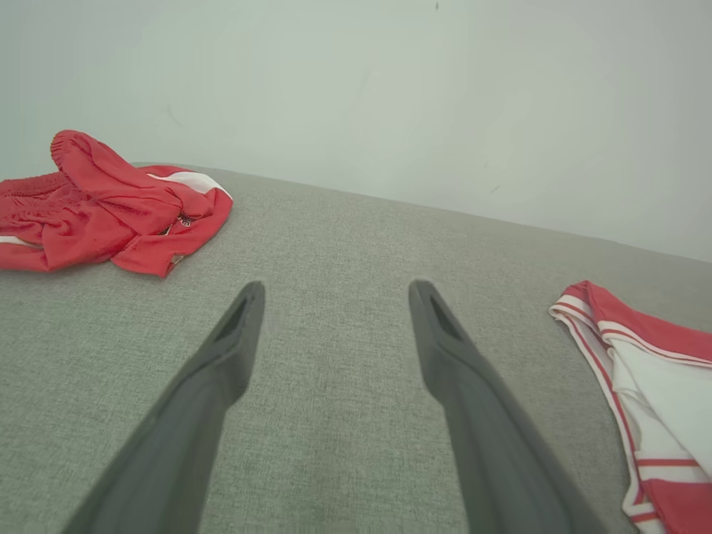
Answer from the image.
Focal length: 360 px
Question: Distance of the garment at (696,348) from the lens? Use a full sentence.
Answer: The garment at (696,348) sits 10.6 in from the camera.

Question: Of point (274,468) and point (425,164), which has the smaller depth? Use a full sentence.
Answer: Looking at point (274,468) and point (425,164), the camera sits closer to point (274,468).

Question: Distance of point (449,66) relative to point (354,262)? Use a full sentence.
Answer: The segment joining point (354,262) and point (449,66) has a length of 16.4 in.

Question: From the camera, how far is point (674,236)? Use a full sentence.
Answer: Relative to the camera, point (674,236) sits at a depth of 27.5 in.

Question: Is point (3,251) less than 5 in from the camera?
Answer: No

